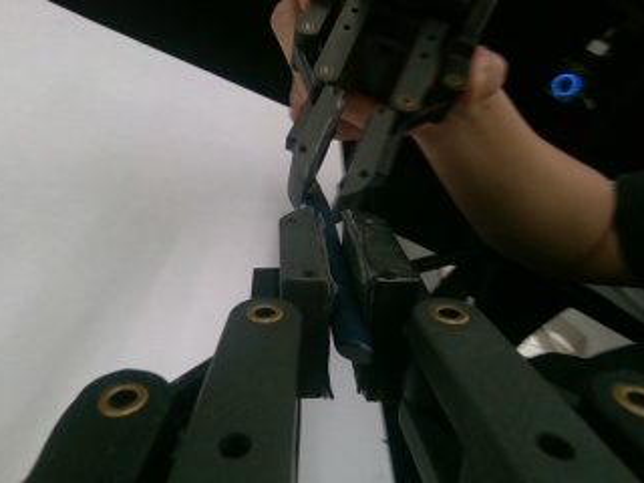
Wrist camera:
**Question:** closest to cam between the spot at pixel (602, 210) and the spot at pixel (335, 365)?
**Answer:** the spot at pixel (335, 365)

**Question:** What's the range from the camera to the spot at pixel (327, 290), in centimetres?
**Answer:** about 8.1 cm

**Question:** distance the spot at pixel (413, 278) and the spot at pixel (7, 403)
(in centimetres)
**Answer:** about 15.6 cm

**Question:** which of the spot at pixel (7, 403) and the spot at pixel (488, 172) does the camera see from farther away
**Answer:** the spot at pixel (488, 172)

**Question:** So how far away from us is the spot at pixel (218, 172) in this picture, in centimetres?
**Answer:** about 34.1 cm

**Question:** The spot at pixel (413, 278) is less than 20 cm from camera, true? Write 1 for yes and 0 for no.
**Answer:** 1

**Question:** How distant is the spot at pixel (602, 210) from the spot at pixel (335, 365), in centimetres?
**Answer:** about 25.5 cm

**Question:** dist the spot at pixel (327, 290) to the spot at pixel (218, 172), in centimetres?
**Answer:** about 28.1 cm

